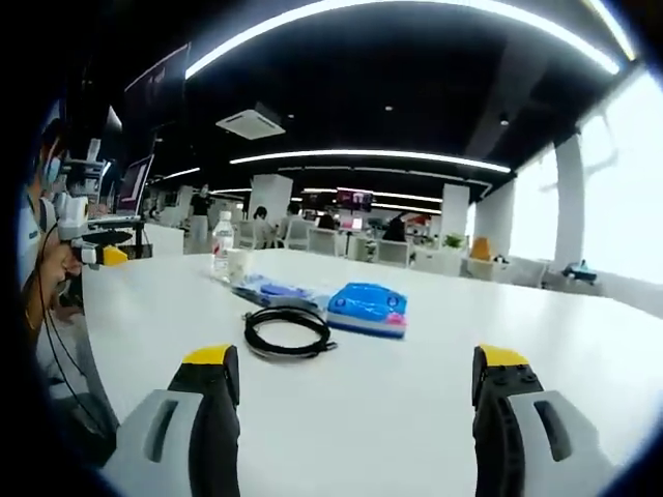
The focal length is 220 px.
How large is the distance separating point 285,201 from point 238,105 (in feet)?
9.317

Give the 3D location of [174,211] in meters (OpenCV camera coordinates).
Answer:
(-2.382, -0.535, 2.211)

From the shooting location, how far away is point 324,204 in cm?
394.9

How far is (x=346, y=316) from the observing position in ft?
1.146

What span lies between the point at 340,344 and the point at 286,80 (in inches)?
123.39

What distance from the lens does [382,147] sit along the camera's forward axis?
13.743ft

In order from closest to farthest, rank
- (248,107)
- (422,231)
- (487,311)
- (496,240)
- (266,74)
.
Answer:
(487,311) → (266,74) → (248,107) → (496,240) → (422,231)

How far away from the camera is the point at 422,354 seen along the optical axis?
0.288 m

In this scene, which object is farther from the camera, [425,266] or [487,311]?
[425,266]

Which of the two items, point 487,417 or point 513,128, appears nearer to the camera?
point 487,417

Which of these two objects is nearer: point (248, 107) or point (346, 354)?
point (346, 354)

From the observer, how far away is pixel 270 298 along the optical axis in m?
0.388

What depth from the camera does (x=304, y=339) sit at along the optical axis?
0.981 ft

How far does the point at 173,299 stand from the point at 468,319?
2.069 feet

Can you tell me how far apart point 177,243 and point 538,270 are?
3.752 m

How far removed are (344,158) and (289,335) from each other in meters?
5.316

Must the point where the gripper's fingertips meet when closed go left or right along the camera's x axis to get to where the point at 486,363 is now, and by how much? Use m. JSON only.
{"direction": "right", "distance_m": 0.049}

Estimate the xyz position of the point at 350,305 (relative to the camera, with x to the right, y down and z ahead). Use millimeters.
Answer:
(-2, 89, 354)

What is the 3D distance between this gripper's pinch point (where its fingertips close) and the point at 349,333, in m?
0.224

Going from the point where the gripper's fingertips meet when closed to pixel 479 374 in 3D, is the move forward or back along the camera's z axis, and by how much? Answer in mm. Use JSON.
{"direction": "back", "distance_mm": 51}

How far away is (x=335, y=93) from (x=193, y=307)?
3.139m

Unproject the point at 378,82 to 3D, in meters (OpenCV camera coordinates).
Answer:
(0.325, -2.085, 2.114)

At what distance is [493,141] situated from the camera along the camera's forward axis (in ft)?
9.279

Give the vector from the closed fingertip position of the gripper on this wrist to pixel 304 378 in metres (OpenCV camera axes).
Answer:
(-0.064, 0.084, 0.082)

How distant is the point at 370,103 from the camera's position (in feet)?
8.646

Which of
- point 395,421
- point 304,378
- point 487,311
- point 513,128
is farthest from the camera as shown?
point 513,128

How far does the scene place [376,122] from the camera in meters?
3.213
